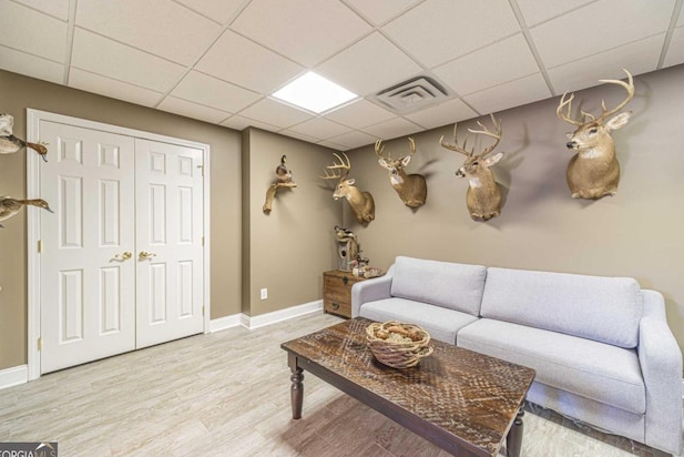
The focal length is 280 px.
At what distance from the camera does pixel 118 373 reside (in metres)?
2.37

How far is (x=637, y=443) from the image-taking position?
64.2 inches

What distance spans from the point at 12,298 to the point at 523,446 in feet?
12.4

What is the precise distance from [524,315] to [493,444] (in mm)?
1598

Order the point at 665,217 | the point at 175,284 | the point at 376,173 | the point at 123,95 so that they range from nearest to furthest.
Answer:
1. the point at 665,217
2. the point at 123,95
3. the point at 175,284
4. the point at 376,173

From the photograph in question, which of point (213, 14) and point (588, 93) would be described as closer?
point (213, 14)

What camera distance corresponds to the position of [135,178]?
2751 mm

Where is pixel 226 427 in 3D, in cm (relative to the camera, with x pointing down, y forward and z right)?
(126, 175, -73)

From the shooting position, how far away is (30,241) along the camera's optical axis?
2.25m

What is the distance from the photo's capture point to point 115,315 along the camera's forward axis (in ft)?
8.71

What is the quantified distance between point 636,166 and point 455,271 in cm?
163

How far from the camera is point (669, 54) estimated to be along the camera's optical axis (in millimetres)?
1922

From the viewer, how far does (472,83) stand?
7.58 ft

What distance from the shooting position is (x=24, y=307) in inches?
88.2

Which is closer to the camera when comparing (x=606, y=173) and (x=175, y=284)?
(x=606, y=173)

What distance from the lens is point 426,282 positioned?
9.72 feet

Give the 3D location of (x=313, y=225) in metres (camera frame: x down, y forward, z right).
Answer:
(-0.04, 4.07, -0.42)

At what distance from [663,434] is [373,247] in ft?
9.94

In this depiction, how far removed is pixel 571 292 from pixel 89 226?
4118 mm

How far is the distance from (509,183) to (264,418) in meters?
2.97

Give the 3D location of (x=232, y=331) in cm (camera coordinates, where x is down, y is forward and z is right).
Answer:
(123, 332, -131)

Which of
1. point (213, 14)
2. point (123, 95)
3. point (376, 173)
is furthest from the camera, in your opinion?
point (376, 173)

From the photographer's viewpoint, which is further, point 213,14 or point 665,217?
point 665,217
